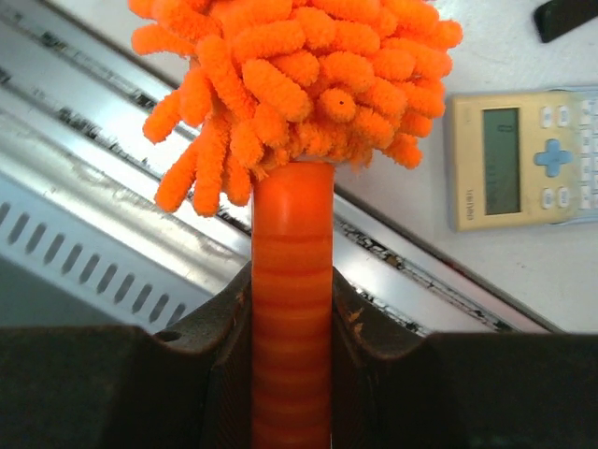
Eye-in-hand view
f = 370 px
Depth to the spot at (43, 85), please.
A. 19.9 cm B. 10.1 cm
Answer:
A
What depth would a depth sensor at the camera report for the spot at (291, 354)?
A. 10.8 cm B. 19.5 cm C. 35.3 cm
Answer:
A
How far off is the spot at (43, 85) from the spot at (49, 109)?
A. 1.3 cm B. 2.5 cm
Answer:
A
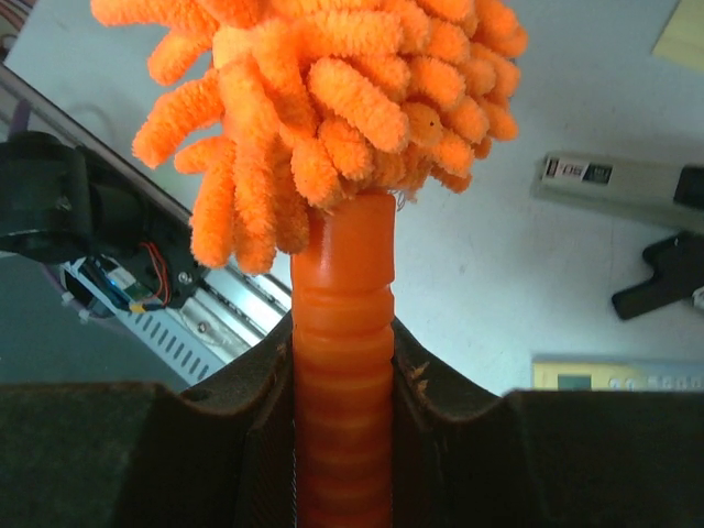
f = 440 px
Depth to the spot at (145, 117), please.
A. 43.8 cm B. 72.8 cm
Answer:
A
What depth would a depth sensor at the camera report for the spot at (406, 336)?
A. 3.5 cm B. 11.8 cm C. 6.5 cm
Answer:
B
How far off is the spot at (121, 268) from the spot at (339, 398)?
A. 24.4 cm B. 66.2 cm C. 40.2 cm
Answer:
C
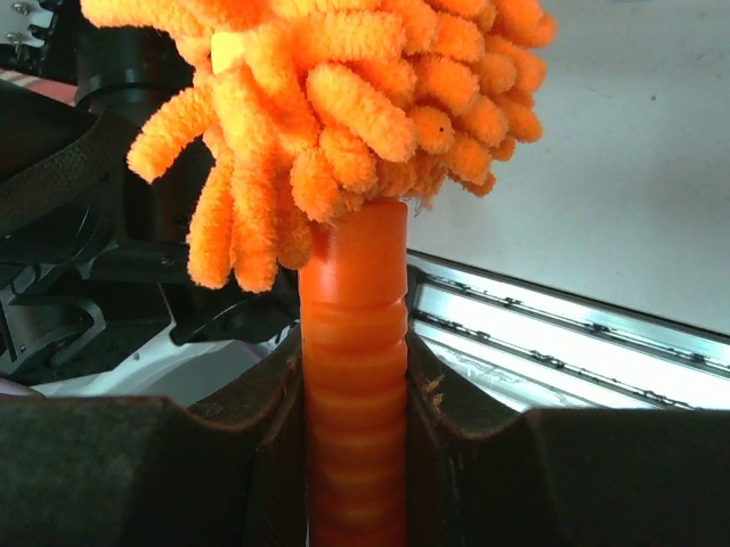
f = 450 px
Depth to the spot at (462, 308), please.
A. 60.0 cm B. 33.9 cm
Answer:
B
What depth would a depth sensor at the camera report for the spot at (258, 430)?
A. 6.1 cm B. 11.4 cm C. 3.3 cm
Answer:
A
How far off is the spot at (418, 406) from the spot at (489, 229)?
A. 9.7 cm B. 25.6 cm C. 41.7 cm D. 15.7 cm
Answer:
B
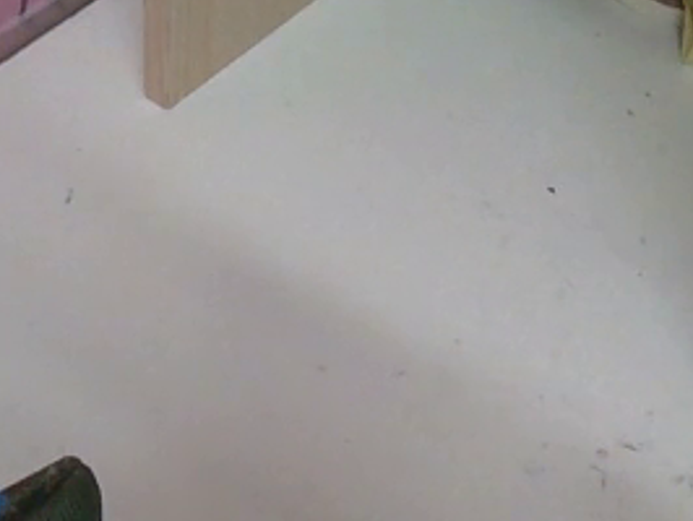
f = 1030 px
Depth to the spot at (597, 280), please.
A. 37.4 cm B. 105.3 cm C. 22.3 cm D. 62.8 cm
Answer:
A
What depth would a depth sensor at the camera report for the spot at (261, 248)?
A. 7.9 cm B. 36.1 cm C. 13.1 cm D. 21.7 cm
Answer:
B
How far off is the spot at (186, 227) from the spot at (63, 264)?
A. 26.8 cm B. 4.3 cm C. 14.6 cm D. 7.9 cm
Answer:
B
